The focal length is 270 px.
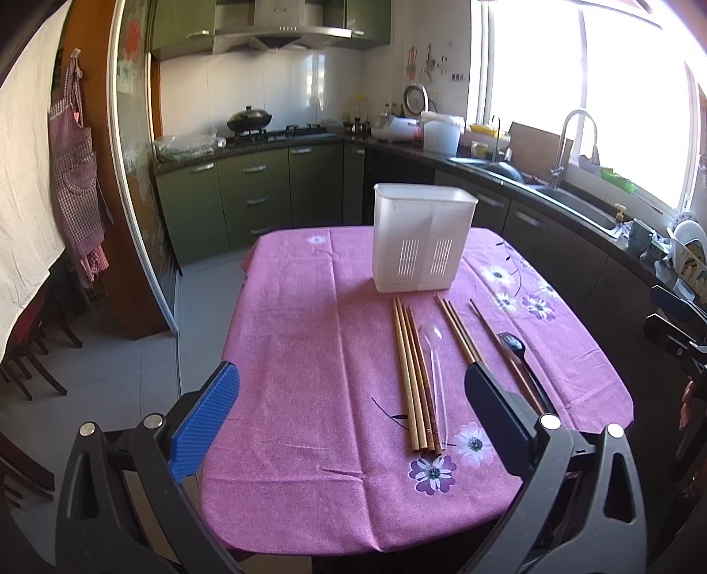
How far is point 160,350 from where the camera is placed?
1136mm

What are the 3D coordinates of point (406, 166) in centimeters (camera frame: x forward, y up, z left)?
(123.8, 61.0, -27.5)

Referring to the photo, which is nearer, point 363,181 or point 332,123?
point 363,181

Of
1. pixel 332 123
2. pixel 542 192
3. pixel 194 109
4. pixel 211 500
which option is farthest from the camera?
pixel 332 123

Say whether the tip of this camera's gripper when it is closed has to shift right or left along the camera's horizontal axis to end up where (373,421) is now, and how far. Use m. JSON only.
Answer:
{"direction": "right", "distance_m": 0.023}

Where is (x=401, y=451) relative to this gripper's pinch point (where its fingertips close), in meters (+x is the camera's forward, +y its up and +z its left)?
(0.096, -0.123, -0.049)

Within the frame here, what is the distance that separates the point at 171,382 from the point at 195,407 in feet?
4.163

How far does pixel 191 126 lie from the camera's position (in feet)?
4.959

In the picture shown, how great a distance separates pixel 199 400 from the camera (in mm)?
79

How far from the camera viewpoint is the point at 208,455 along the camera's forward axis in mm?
207

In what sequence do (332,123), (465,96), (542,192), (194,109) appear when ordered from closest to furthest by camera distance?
(542,192) < (465,96) < (194,109) < (332,123)

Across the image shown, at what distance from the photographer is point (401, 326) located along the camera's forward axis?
0.362m

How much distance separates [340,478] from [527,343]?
314mm

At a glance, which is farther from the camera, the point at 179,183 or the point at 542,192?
the point at 179,183

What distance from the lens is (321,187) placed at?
1.820 meters

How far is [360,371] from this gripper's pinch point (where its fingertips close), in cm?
18.6

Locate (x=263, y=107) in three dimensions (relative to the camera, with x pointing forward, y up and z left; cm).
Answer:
(170.8, 142.9, 68.9)

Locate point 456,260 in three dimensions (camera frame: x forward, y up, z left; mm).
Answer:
(399, 45, -164)

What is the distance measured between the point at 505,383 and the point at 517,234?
73.1 cm

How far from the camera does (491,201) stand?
866 millimetres

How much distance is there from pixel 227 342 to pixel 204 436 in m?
0.278

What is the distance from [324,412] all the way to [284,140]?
1691 millimetres

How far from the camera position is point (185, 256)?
1.609 m

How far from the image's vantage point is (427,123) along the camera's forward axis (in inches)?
46.64

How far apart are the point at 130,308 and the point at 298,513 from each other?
140.2cm

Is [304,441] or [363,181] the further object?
[363,181]

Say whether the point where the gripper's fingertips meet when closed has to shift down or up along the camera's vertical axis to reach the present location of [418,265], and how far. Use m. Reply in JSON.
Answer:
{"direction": "up", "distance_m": 0.071}
